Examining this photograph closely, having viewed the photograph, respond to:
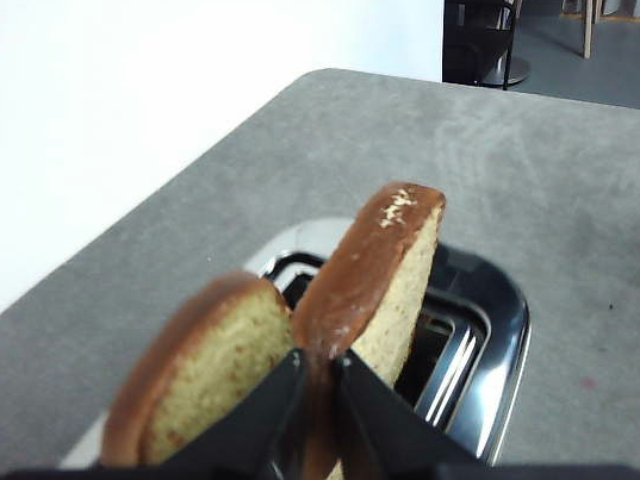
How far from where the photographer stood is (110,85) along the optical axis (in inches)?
24.40

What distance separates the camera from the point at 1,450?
0.45 m

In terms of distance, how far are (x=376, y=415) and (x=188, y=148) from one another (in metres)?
0.71

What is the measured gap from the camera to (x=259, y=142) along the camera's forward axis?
787 millimetres

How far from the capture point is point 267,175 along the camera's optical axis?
716 millimetres

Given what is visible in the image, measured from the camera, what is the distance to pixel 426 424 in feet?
0.30

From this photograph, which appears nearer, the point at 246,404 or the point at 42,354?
the point at 246,404

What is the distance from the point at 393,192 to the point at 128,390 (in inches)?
5.12

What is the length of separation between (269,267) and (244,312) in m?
0.07

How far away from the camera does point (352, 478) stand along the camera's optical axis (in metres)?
0.11

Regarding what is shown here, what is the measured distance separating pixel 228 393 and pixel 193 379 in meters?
0.03

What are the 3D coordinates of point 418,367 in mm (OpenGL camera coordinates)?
(45, -58, -244)

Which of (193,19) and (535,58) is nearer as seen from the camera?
(193,19)

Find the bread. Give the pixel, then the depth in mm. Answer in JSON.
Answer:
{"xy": [372, 288], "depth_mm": 130}

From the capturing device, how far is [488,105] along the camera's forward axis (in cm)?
78.6

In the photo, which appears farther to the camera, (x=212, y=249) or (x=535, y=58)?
(x=535, y=58)

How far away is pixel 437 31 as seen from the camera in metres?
1.46

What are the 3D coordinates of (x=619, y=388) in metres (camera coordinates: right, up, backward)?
(0.234, -0.117, -0.422)
